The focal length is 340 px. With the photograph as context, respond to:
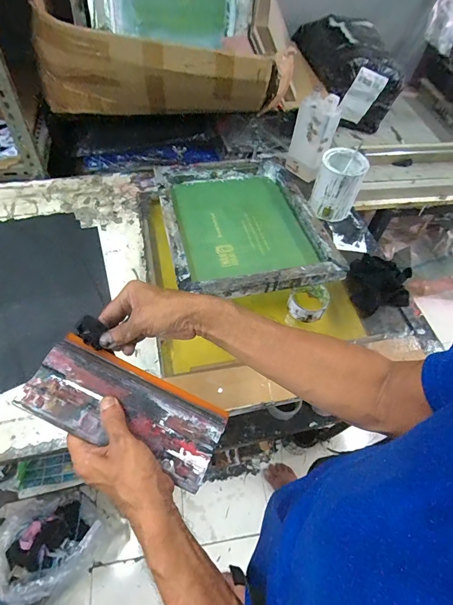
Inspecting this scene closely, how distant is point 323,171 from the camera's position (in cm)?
80.8

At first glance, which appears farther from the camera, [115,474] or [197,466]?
[197,466]

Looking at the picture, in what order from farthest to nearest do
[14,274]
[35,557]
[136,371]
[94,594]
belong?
[94,594] > [35,557] > [14,274] > [136,371]

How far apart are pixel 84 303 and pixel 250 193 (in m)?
0.512

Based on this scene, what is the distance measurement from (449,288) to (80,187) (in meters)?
1.742

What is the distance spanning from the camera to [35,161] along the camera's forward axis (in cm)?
86.1

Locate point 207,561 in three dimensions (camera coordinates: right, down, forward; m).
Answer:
(-0.018, 0.246, 0.321)

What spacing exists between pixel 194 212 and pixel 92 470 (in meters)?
0.646

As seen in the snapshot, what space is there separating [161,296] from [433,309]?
1.718 metres

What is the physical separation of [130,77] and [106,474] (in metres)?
0.860

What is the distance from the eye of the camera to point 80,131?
3.428 ft

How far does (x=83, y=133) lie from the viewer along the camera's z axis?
105.2 centimetres

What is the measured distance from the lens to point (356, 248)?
0.829 m

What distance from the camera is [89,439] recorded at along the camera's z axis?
0.358 meters

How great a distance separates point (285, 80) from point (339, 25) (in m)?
0.387

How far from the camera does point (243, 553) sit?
3.675ft

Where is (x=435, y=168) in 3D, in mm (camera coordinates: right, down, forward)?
(626, -401, 1012)

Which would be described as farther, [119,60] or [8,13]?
[8,13]

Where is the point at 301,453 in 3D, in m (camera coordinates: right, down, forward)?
(0.280, 0.567, 1.268)

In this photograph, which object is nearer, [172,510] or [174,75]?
[172,510]

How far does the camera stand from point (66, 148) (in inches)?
42.08

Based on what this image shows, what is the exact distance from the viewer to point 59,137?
1.041 meters

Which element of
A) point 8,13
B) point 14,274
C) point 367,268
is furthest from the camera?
point 8,13
